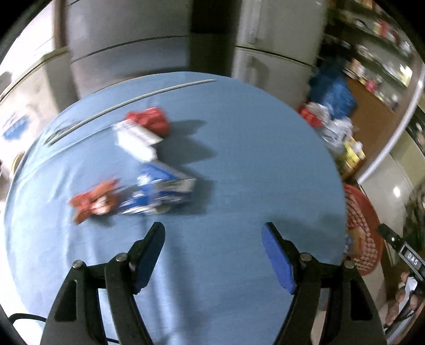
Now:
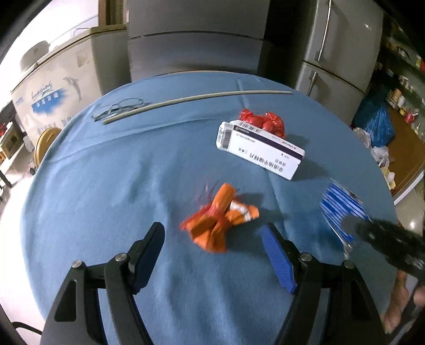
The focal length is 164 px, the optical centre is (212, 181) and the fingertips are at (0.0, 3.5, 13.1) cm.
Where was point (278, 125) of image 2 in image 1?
[153, 118]
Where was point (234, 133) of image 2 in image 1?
[117, 133]
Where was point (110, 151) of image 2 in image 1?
[50, 167]
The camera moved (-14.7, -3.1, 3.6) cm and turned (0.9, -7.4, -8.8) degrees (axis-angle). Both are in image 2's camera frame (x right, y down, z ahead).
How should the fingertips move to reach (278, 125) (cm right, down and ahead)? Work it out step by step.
In image 1: (153, 118)
Lens distortion: too large to triangulate
Depth by eye ≈ 23.2 cm
Right of the camera ≈ 10.5 cm
Down from the camera ≈ -8.8 cm
Offset = (right, down, depth) − fingertips = (10.5, -8.8, 23.2) − (0.0, 3.5, 13.1) = (10.5, -12.3, 10.1) cm
Between the fingers? no
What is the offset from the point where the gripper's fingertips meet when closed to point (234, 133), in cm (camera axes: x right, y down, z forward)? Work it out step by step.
In image 1: (117, 133)
Lens distortion: too large to triangulate
Depth by eye ≈ 21.8 cm
Right of the camera ≈ 3.2 cm
Down from the camera ≈ -6.7 cm
Offset = (right, down, depth) − fingertips = (3.2, -6.7, 21.8) − (0.0, 3.5, 13.1) = (3.2, -10.2, 8.7) cm
Between the fingers? no
